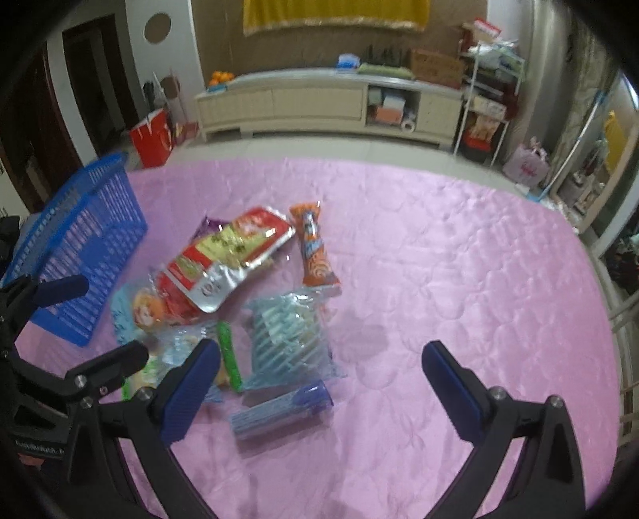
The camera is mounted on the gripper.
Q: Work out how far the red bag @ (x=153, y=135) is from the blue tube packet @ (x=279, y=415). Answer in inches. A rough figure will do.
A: 70 in
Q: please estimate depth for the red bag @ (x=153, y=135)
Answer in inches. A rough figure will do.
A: 45 in
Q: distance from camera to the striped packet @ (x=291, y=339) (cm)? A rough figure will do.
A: 18 cm
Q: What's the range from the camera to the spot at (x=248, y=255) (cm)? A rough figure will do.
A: 24 cm
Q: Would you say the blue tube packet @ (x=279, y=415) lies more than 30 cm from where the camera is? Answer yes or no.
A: No
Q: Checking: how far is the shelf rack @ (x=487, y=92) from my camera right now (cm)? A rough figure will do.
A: 86 cm
